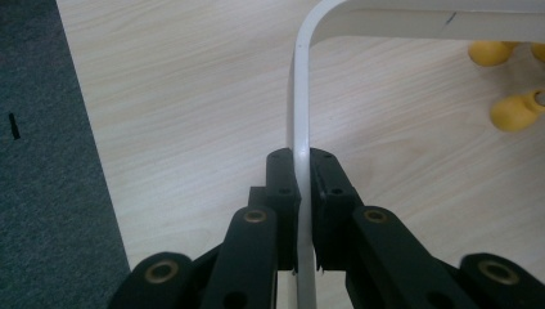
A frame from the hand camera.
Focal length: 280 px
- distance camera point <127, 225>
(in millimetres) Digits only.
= 244
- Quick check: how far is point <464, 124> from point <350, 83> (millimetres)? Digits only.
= 128
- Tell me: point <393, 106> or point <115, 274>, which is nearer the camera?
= point <393, 106>
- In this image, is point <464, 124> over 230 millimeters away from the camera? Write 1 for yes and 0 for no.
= 1
